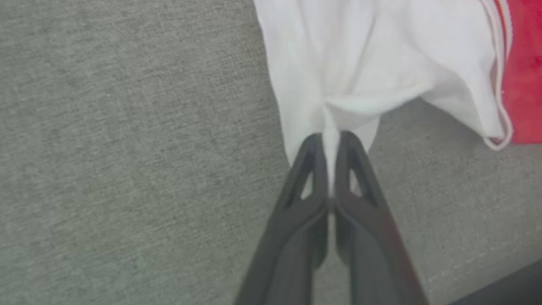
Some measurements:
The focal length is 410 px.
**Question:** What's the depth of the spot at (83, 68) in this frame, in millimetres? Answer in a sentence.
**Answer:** The range from the camera to the spot at (83, 68) is 152 mm.

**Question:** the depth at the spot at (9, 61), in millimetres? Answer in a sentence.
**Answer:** The camera sees the spot at (9, 61) at a depth of 152 mm.

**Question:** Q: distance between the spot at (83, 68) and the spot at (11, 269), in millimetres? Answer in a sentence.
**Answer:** Between the spot at (83, 68) and the spot at (11, 269), the distance is 71 mm.

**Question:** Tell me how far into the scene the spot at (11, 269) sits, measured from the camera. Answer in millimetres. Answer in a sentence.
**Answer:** The depth of the spot at (11, 269) is 151 mm.

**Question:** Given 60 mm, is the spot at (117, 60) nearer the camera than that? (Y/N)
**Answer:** N

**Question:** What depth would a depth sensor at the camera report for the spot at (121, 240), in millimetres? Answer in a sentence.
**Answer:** The spot at (121, 240) is at a depth of 152 mm.

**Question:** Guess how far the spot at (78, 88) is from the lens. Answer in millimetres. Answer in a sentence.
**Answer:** Relative to the camera, the spot at (78, 88) sits at a depth of 152 mm.

